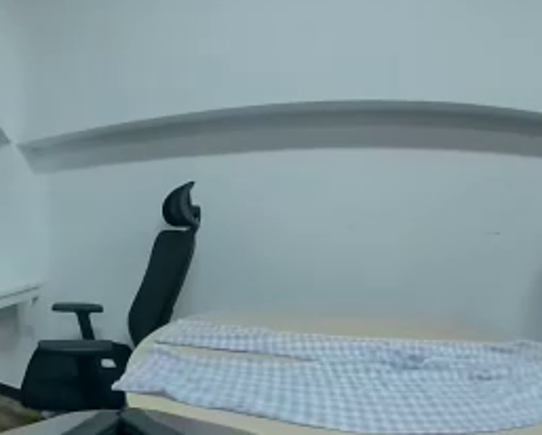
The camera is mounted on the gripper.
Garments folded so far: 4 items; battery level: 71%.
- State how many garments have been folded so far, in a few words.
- 4 items
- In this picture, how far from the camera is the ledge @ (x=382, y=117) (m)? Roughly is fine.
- Approximately 1.5 metres.
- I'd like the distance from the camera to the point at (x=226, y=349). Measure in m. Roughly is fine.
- About 0.7 metres.
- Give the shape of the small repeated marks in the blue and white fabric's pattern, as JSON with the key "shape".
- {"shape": "square"}
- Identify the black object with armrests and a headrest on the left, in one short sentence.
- It is an office chair.
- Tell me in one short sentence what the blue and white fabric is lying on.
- The blue and white fabric is lying on a pale beige table.
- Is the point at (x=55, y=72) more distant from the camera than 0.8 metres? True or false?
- true
